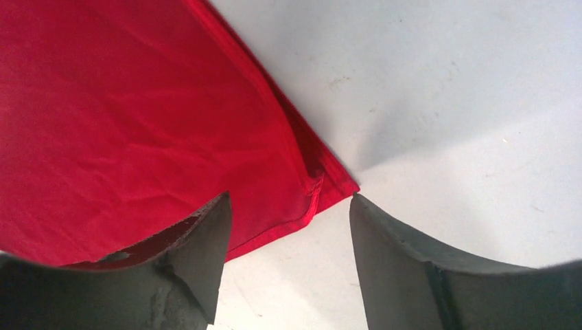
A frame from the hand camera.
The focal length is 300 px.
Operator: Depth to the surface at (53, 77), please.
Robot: It's 7.7 inches away.
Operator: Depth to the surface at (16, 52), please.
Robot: It's 7.6 inches away.
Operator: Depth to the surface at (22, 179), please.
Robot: It's 11.0 inches away.
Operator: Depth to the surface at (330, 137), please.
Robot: It's 6.1 inches away.
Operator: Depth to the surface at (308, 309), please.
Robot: It's 9.8 inches away.
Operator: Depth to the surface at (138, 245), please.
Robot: It's 3.2 inches away.
